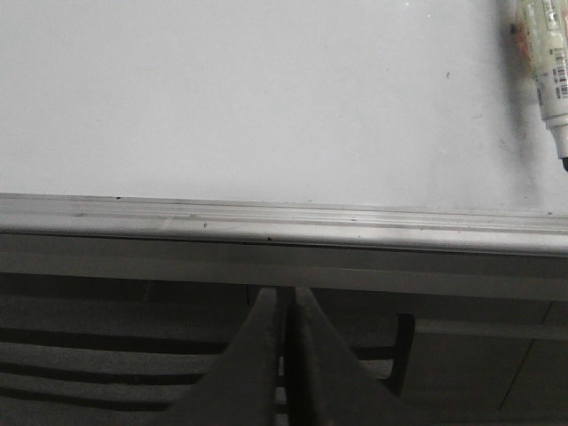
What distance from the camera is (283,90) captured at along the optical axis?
221mm

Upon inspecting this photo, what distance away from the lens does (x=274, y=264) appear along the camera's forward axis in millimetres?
219

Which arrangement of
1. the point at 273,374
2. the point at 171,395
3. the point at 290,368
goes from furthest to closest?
1. the point at 171,395
2. the point at 290,368
3. the point at 273,374

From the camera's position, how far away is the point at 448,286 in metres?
0.221

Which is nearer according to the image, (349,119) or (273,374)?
(273,374)

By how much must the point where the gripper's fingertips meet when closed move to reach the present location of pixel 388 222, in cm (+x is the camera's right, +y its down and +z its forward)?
(5.1, -2.0, 9.8)

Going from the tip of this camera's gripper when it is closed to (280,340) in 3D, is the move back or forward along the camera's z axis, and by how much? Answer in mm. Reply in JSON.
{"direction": "back", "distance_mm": 25}

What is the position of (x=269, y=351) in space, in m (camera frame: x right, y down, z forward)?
(-0.003, 0.029, 0.081)

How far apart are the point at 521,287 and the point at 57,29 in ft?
0.890

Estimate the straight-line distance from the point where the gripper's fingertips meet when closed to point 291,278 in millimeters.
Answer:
109

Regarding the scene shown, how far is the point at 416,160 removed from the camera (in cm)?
21.4

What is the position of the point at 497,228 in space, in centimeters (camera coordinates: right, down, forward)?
(10.1, 1.6, 21.0)

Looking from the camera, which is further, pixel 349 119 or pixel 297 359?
pixel 349 119

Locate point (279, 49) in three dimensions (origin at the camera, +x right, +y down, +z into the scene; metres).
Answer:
(-0.003, -0.074, 0.222)

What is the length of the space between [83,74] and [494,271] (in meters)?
0.228

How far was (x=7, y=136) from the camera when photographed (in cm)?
23.3

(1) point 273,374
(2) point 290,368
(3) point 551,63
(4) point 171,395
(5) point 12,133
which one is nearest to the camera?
(1) point 273,374

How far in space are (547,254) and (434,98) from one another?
0.291 feet

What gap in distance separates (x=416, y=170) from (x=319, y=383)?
0.525 ft

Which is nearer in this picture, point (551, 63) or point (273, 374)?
point (273, 374)

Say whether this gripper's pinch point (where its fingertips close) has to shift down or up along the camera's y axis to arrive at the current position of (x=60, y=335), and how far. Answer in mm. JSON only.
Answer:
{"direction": "down", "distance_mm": 71}

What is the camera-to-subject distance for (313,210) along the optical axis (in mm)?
218

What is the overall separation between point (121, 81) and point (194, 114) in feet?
0.141

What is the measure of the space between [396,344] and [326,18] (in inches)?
8.73

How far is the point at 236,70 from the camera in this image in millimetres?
223

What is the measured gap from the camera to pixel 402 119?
0.706 ft

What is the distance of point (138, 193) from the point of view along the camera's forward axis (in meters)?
0.226
